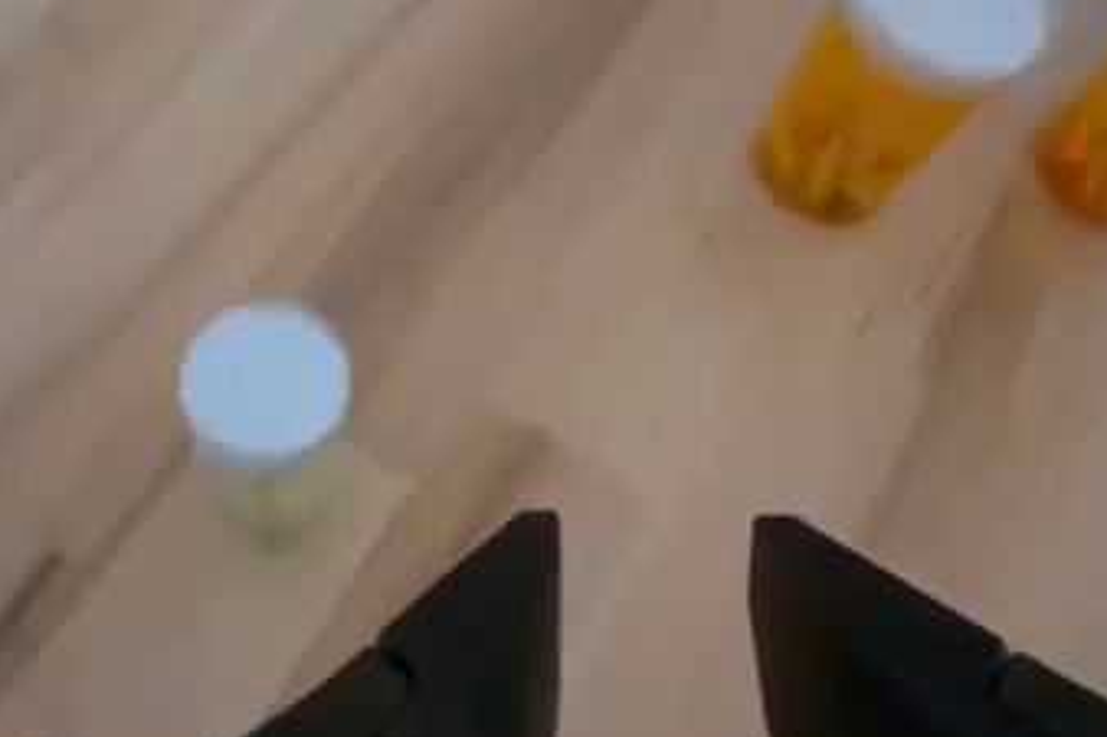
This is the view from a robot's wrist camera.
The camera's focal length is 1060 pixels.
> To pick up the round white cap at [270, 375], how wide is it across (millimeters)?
26
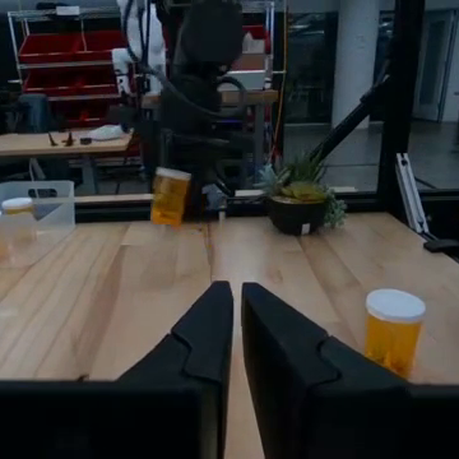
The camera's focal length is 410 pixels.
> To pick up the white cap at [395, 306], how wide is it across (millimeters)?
46
